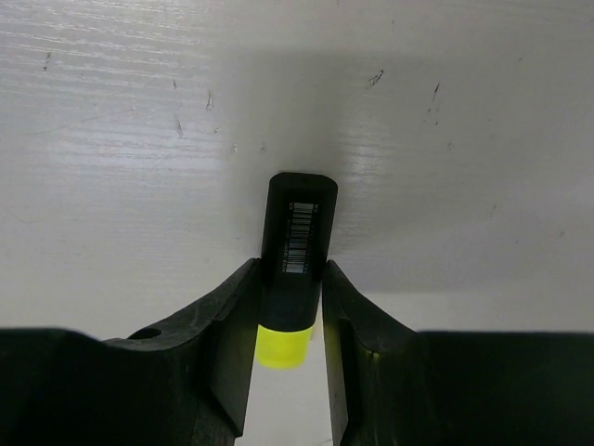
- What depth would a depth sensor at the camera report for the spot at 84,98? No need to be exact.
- 109 mm.
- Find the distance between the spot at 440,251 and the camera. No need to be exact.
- 157 mm.
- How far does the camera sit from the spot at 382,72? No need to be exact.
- 108 mm.
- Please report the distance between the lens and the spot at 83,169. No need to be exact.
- 124 mm.
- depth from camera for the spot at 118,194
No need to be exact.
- 132 mm.
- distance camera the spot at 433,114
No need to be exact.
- 117 mm.
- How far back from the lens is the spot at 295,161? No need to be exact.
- 126 mm.
